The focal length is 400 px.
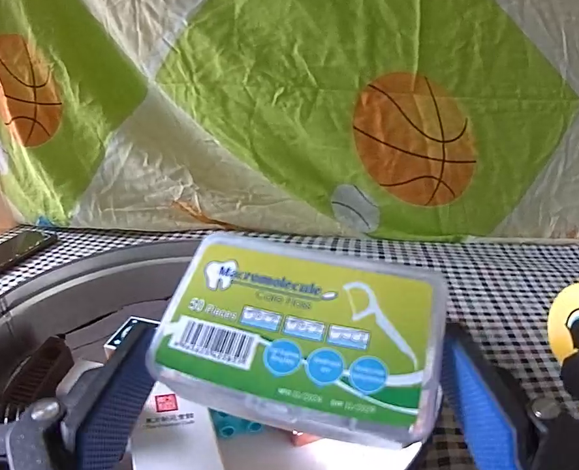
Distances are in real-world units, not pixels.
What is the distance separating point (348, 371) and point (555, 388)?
0.773ft

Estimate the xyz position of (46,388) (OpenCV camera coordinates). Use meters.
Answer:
(-0.149, 0.095, 0.199)

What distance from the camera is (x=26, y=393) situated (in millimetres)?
190

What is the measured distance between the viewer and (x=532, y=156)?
0.431m

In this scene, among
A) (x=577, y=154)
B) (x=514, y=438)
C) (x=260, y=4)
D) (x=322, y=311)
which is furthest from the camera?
(x=577, y=154)

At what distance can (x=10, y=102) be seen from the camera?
0.422 meters

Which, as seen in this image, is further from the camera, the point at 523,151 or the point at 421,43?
the point at 523,151

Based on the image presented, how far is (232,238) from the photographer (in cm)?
12.3

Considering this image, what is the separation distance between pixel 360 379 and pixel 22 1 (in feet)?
1.959

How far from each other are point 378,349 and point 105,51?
1.608 ft

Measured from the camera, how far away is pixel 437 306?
0.105m

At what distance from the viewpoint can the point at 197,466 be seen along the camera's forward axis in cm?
15.0

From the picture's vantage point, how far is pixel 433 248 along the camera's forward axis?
478mm

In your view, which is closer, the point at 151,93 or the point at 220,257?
the point at 220,257

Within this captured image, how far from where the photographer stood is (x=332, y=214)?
1.637 ft

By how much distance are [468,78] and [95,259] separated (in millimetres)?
424

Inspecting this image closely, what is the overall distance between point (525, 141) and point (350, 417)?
46.3cm

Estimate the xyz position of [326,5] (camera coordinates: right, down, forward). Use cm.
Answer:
(3.9, -24.9, 38.0)

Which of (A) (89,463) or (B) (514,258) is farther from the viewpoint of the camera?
(B) (514,258)

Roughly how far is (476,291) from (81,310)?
0.364 m

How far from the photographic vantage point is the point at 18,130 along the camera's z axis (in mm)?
433

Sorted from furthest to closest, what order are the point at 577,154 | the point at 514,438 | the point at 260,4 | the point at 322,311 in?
the point at 577,154
the point at 260,4
the point at 322,311
the point at 514,438

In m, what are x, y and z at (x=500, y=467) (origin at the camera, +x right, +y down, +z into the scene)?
(0.045, 0.050, 0.066)
